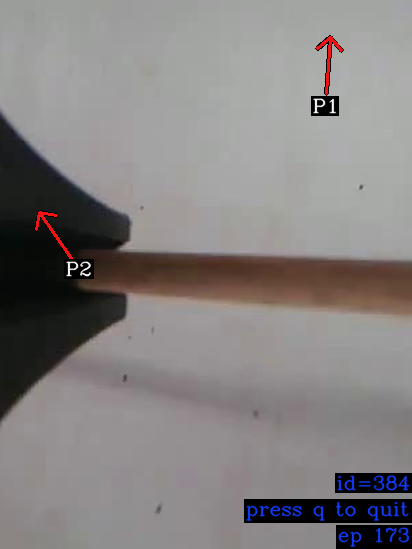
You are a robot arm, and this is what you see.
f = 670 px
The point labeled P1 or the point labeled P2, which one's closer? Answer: the point labeled P2
